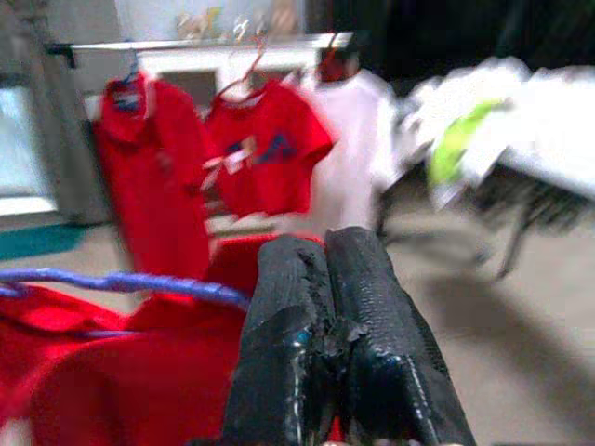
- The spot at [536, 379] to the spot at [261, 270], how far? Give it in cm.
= 113.4
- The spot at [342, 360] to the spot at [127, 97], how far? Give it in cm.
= 98.6
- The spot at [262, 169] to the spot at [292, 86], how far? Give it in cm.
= 21.5
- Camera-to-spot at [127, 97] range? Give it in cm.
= 89.5
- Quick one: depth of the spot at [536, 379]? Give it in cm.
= 94.2
